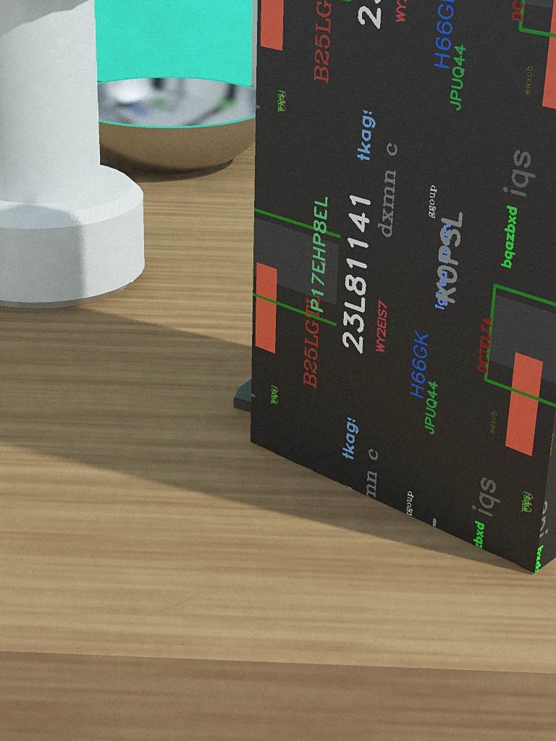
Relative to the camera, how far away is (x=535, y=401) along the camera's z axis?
30.9cm

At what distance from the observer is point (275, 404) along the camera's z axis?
0.37 meters

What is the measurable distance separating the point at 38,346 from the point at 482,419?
0.580 ft

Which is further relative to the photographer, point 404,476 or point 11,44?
point 11,44

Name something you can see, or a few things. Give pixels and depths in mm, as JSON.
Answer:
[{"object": "bowl", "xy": [172, 111], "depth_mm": 670}]

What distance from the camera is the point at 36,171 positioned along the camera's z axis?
461 mm

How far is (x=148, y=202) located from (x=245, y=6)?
1.743ft

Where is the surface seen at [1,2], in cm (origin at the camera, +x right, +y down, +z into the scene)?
(-9.1, -12.1, 43.7)

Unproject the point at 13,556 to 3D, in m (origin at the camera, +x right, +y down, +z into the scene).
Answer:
(-0.065, 0.046, 0.328)

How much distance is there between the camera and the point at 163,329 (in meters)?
0.46

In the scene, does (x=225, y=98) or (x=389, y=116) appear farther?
(x=225, y=98)

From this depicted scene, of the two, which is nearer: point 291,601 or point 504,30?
point 504,30

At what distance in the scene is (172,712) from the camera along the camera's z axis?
30.2 cm

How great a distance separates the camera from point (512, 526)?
1.067 feet

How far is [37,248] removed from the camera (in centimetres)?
45.7

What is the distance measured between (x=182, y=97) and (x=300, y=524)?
37.6 centimetres

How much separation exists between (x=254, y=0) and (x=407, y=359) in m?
0.37

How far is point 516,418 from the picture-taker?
31.4 cm
